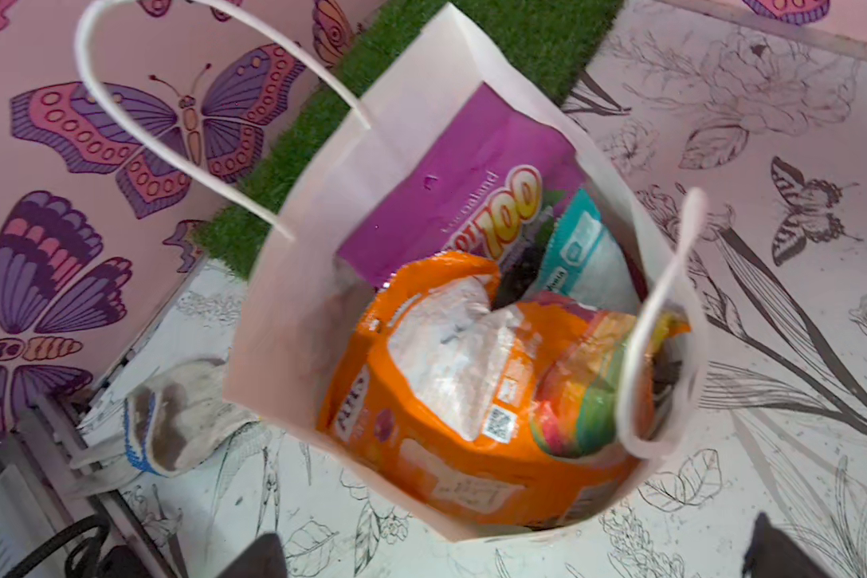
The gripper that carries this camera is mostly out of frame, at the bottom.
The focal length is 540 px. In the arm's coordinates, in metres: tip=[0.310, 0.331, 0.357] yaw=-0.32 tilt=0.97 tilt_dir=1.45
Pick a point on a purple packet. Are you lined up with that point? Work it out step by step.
Purple packet: pixel (493, 181)
Going straight down, the gripper lands at: (650, 564)
Error right in the picture ≈ -0.049 m
Error up in the picture ≈ 0.166 m
Picture right, in the arm's axes = (cos(yaw), sin(yaw)) = (cos(-0.32), sin(-0.32)) = (0.949, -0.315)
Picture up, in the arm's axes = (-sin(yaw), cos(yaw)) = (0.315, 0.949)
Move = error right × picture right + error up × picture up = -0.049 × (0.949, -0.315) + 0.166 × (0.315, 0.949) = (0.006, 0.173) m
Goal = tip + move = (0.310, 0.331) + (0.006, 0.173) = (0.316, 0.504) m
Length of the move = √(0.006² + 0.173²) = 0.173 m
Lined up (within 0.02 m)? 0.173 ≥ 0.02, so no
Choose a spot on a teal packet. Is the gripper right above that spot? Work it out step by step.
Teal packet: pixel (584, 271)
Going straight down, the gripper lands at: (650, 564)
Error right in the picture ≈ -0.007 m
Error up in the picture ≈ 0.127 m
Picture right, in the arm's axes = (cos(yaw), sin(yaw)) = (cos(-0.32), sin(-0.32)) = (0.949, -0.315)
Picture up, in the arm's axes = (-sin(yaw), cos(yaw)) = (0.315, 0.949)
Move = error right × picture right + error up × picture up = -0.007 × (0.949, -0.315) + 0.127 × (0.315, 0.949) = (0.033, 0.123) m
Goal = tip + move = (0.310, 0.331) + (0.033, 0.123) = (0.343, 0.454) m
Length of the move = √(0.033² + 0.123²) = 0.127 m
Lined up (within 0.02 m)? 0.127 ≥ 0.02, so no
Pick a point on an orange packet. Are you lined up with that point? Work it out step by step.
Orange packet: pixel (472, 397)
Going straight down, the gripper lands at: (650, 564)
Error right in the picture ≈ -0.045 m
Error up in the picture ≈ 0.054 m
Picture right, in the arm's axes = (cos(yaw), sin(yaw)) = (cos(-0.32), sin(-0.32)) = (0.949, -0.315)
Picture up, in the arm's axes = (-sin(yaw), cos(yaw)) = (0.315, 0.949)
Move = error right × picture right + error up × picture up = -0.045 × (0.949, -0.315) + 0.054 × (0.315, 0.949) = (-0.026, 0.065) m
Goal = tip + move = (0.310, 0.331) + (-0.026, 0.065) = (0.284, 0.396) m
Length of the move = √((-0.026)² + 0.065²) = 0.070 m
Lined up (within 0.02 m)? 0.070 ≥ 0.02, so no
